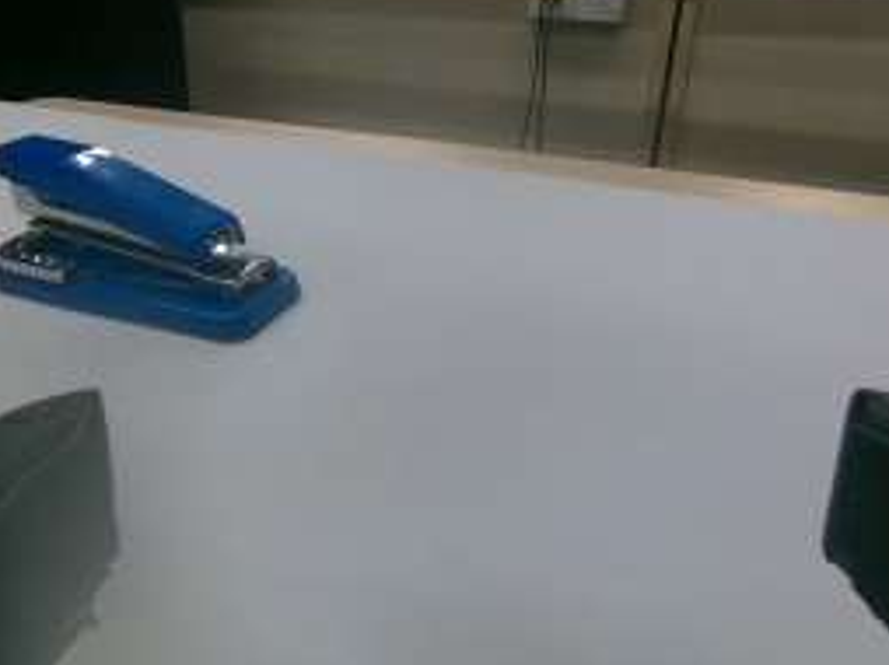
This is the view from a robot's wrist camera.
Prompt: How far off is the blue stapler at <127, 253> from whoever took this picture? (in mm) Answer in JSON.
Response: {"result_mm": 304}

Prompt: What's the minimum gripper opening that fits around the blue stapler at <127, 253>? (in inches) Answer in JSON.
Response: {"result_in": 2.2}

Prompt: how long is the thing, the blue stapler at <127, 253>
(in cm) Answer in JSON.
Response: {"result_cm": 11.9}

